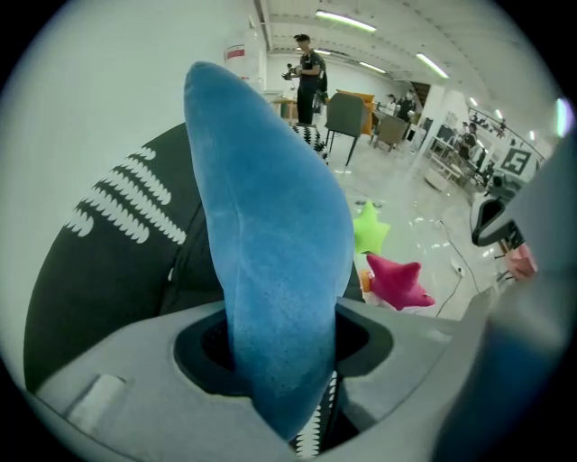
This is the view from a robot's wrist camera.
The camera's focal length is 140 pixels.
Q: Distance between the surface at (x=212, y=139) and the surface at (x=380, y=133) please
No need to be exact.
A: approx. 3.46 meters
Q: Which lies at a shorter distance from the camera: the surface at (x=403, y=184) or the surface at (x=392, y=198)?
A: the surface at (x=392, y=198)
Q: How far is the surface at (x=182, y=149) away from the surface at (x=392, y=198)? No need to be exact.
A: approx. 1.80 meters
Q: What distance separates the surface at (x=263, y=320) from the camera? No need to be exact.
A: approx. 0.07 meters
